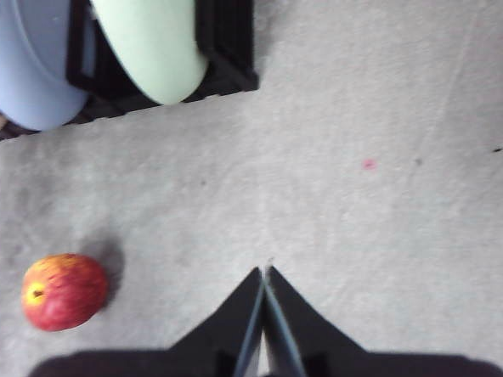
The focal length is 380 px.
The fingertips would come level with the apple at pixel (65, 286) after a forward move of 0.194 meters.
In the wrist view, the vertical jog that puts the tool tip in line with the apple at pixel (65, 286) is 0.132 meters down.
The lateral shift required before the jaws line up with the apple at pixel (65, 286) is 0.187 meters left.
